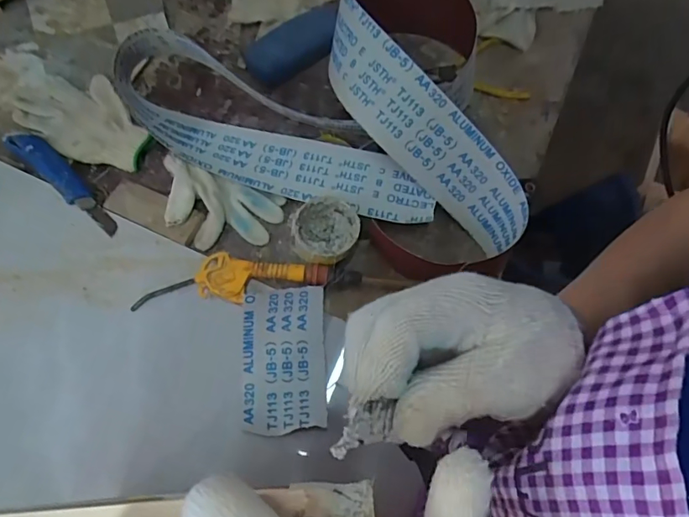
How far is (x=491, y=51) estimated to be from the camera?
2.494 ft

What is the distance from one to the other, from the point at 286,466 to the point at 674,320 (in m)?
0.419

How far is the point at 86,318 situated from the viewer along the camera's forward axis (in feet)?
1.880

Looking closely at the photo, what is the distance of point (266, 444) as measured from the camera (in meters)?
0.529

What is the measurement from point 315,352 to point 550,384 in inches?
14.76

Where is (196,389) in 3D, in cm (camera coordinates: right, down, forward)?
(-16.8, 14.8, 56.5)

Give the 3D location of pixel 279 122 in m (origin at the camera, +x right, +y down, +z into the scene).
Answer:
(-0.090, -0.189, 0.696)

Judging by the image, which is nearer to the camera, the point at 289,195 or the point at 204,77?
the point at 289,195

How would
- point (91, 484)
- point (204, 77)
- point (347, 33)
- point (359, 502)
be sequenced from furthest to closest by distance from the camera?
point (204, 77) → point (347, 33) → point (91, 484) → point (359, 502)

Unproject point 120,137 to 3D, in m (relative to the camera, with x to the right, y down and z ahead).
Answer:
(-0.294, -0.159, 0.654)

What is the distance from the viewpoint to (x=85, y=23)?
730mm

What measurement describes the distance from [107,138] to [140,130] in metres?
0.045

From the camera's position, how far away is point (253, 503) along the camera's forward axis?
16.2cm

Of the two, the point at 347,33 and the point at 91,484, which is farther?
the point at 347,33

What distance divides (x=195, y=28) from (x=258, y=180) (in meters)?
0.298

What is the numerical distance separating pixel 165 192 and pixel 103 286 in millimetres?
141

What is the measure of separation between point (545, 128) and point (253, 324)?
0.503 m

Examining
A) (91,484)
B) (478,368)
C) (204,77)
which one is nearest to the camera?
(478,368)

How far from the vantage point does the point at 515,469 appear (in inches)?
8.71

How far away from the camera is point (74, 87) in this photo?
680mm

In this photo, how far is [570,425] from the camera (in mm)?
204

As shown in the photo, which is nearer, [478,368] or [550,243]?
[478,368]

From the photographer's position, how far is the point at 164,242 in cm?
60.8
